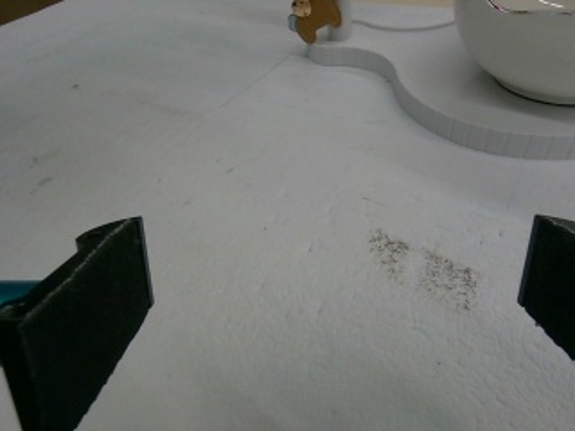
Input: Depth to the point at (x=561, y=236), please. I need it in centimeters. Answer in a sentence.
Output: The distance between the lens and the point at (x=561, y=236) is 7.8cm.
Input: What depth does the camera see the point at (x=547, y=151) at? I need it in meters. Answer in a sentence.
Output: From where the picture was taken, the point at (x=547, y=151) is about 0.202m away.
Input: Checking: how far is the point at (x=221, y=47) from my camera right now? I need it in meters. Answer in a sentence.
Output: The z-distance from the camera to the point at (x=221, y=47) is 0.374m.
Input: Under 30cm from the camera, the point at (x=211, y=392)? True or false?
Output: true
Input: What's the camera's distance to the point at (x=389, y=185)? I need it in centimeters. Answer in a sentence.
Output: The point at (x=389, y=185) sits 20.9cm from the camera.
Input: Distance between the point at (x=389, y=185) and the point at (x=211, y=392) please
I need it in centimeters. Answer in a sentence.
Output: The point at (x=389, y=185) and the point at (x=211, y=392) are 13.2cm apart.
